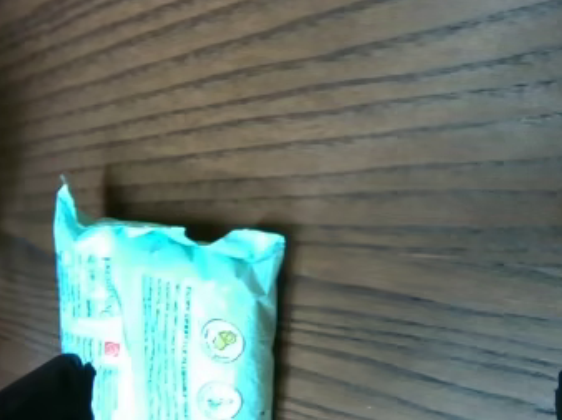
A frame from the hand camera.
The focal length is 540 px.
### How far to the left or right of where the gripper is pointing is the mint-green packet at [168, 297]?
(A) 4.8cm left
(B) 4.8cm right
(A)

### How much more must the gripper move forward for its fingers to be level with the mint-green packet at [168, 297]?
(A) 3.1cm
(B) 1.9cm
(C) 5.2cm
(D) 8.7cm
(C)

